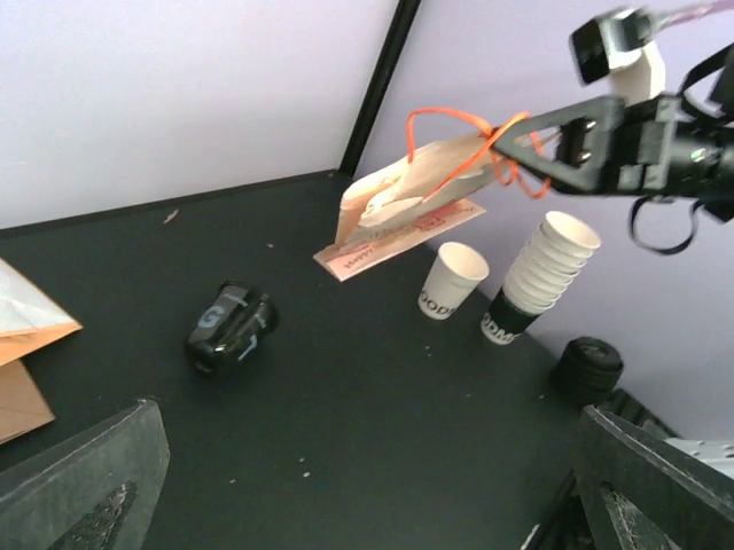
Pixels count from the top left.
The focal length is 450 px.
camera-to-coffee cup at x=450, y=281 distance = 28 in.
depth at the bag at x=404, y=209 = 14 in.
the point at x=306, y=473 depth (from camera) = 20 in.
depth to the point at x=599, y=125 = 12 in.
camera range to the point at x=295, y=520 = 18 in.
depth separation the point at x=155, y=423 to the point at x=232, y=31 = 22 in.
